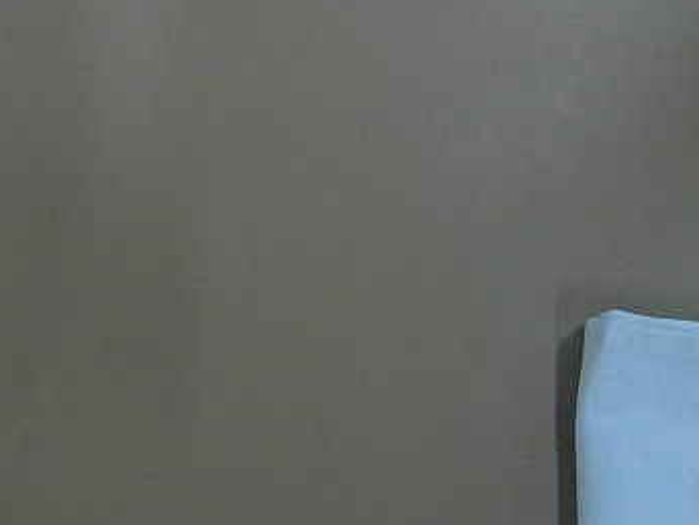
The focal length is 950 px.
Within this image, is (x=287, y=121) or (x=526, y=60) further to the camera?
(x=526, y=60)

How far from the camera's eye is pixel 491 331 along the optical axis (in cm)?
31.9

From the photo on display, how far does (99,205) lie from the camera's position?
0.30 metres

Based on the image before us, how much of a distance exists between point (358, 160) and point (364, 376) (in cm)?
7.6

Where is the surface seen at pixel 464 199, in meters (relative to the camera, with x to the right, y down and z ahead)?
(0.040, -0.022, 0.334)

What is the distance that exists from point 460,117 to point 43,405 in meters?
0.17

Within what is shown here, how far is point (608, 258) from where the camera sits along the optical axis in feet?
1.11

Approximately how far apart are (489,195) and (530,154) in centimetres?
2.3

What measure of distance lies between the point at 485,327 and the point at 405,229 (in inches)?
1.64

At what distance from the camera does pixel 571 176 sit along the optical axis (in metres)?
0.35

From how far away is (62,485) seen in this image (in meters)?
0.27

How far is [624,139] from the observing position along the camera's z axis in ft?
1.17

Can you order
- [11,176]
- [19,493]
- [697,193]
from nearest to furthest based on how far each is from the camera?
[19,493]
[11,176]
[697,193]

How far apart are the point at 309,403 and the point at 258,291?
0.130ft

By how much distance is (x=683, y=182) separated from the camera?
0.35 m

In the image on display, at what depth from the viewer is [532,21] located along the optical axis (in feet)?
1.20

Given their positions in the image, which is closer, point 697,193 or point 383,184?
point 383,184

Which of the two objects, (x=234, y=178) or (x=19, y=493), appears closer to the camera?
(x=19, y=493)

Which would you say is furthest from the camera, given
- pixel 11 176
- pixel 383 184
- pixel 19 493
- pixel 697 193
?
pixel 697 193

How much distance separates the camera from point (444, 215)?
0.33 metres

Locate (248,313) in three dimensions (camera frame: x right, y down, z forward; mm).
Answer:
(-32, 16, 304)

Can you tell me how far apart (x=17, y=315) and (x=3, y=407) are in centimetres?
2.9

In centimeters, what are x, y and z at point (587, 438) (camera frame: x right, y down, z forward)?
(7.5, 5.6, 31.4)
